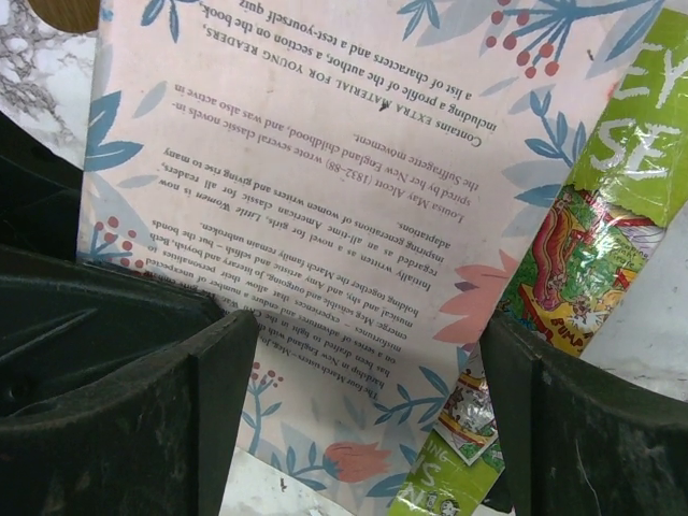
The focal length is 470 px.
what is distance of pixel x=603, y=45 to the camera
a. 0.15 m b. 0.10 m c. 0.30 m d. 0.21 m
b.

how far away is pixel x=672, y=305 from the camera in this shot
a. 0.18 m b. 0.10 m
a.

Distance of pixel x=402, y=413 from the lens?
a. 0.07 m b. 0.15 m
b.

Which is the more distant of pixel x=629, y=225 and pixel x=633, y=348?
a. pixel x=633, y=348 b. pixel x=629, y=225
a.

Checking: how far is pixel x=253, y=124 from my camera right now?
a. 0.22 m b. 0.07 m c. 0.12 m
c.

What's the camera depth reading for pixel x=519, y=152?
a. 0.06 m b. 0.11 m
b.

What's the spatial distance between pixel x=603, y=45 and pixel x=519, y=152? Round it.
0.03 m

